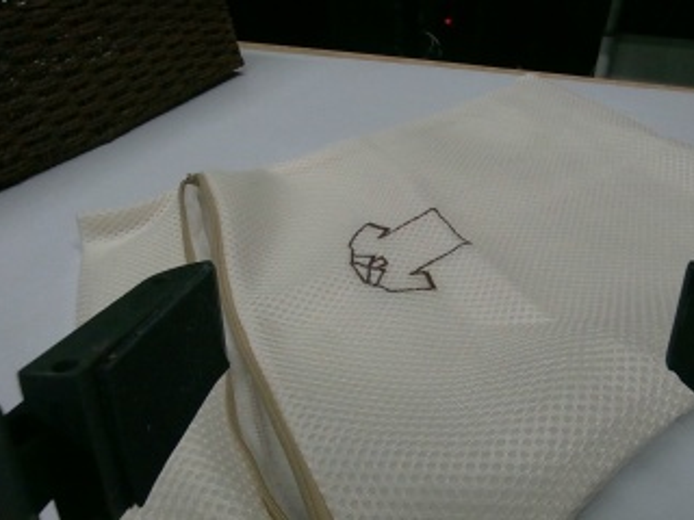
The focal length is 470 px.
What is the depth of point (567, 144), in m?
0.33
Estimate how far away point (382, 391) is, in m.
0.18
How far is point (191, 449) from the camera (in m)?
0.16
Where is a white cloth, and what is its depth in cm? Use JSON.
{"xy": [452, 256], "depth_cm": 24.6}
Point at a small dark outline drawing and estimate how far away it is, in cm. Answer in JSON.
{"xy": [369, 263], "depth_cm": 24.5}
